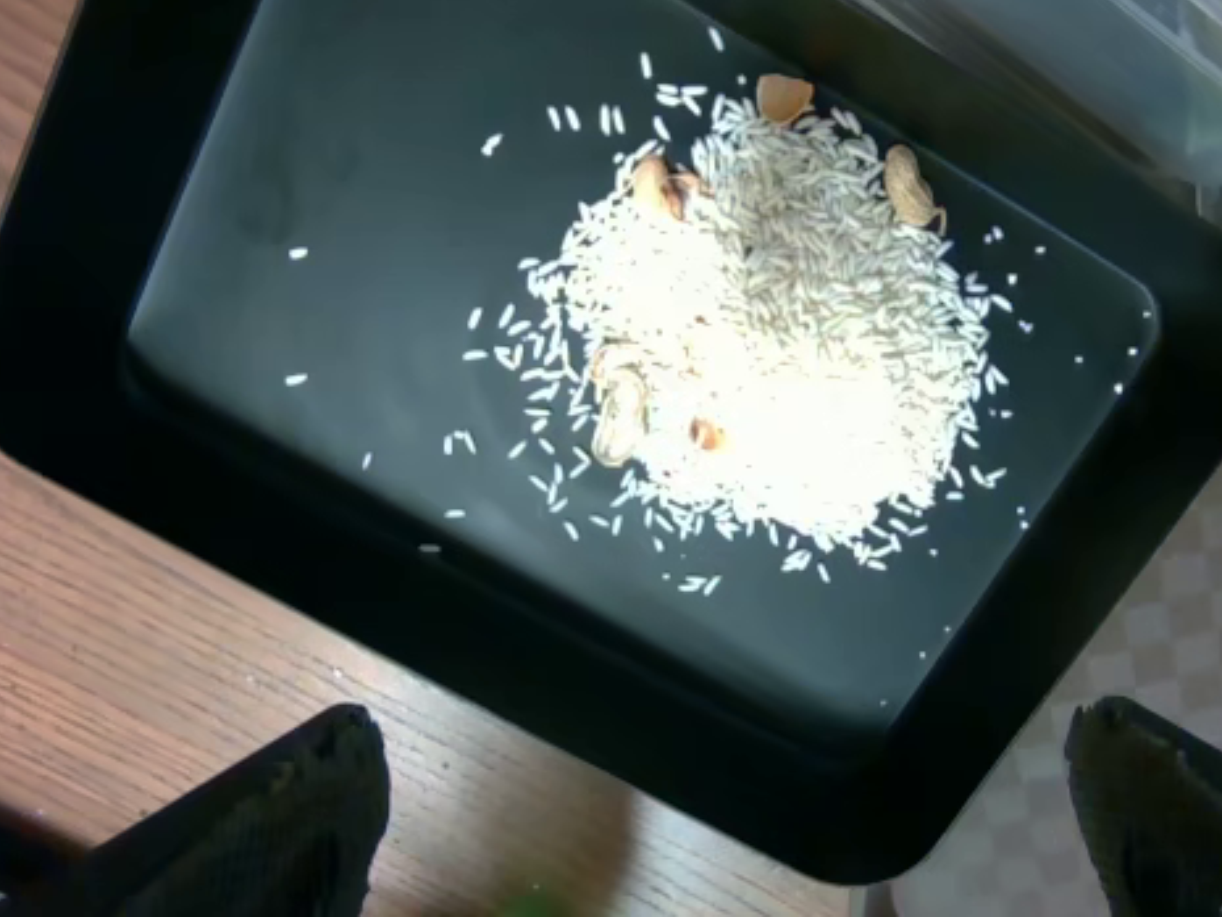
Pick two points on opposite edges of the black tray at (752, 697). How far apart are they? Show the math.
True size ≈ 27.0 cm
Edges: (70, 44), (1123, 587)
Apparent size = √((1123 − 70)² + (587 − 44)²) = 1185 px
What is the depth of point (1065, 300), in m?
0.23
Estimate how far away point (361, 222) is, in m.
0.23
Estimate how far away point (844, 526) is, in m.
0.24
